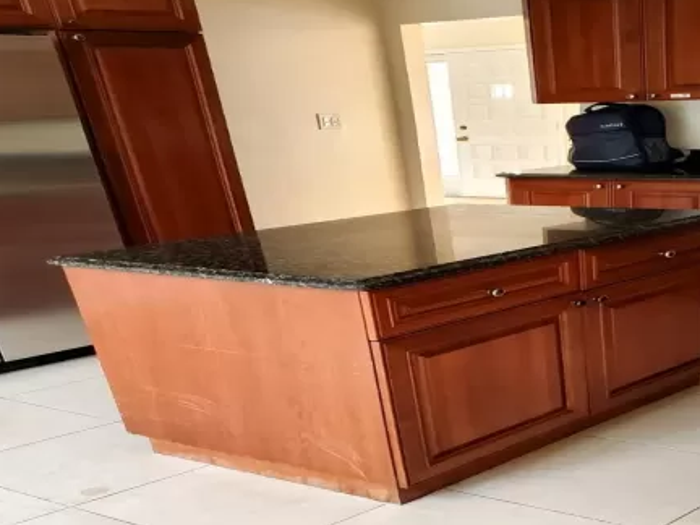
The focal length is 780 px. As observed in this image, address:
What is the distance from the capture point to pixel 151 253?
277cm

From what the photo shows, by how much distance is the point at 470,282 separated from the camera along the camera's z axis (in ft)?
7.25

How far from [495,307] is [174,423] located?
122 centimetres

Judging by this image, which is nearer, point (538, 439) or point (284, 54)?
point (538, 439)

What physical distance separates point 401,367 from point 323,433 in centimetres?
37

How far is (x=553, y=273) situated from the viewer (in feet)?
7.73

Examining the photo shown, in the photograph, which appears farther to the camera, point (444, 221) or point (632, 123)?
point (632, 123)

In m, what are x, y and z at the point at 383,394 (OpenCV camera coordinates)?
(0.09, 0.37, 2.16)

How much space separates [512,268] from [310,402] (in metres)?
0.72

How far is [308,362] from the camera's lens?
7.58 ft

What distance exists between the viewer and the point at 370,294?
208 centimetres

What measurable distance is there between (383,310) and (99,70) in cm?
256

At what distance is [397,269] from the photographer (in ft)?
6.95

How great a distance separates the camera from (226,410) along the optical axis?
2596 millimetres

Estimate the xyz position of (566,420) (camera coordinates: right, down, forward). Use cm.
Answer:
(70, 51, 246)

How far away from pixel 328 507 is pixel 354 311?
0.62m

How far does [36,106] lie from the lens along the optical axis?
3.88 m

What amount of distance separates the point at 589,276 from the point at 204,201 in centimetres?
252

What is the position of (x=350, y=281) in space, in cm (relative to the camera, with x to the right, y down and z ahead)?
(0, 5, 206)

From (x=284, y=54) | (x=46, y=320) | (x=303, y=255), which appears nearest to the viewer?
(x=303, y=255)

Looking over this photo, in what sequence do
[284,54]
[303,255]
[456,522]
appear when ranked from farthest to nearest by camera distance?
[284,54]
[303,255]
[456,522]

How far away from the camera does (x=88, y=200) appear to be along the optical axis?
13.2 ft

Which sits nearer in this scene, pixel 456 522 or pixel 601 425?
pixel 456 522
